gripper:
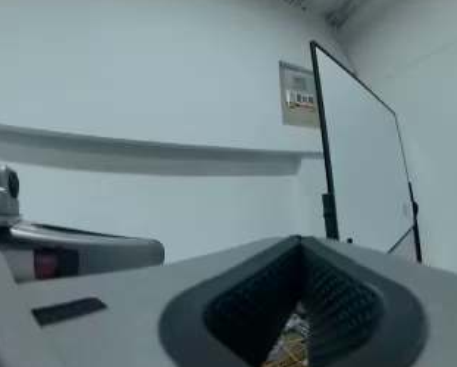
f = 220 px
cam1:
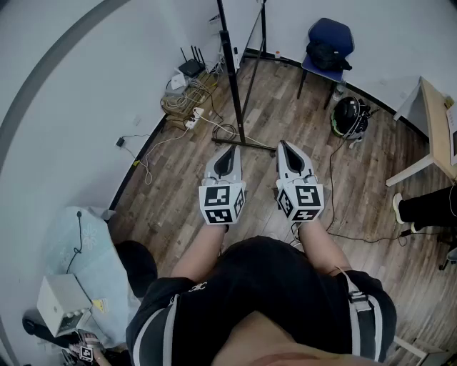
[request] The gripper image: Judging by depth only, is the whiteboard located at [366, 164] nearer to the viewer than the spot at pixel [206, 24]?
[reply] Yes.
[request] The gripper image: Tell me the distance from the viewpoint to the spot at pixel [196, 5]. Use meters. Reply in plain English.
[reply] It's about 1.33 metres away.
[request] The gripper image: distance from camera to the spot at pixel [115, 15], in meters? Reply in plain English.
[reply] 1.14 metres, roughly.
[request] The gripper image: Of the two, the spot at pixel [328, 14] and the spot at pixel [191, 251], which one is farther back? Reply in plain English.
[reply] The spot at pixel [328, 14], it's more distant.
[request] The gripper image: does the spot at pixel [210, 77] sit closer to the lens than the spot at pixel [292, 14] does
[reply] Yes.
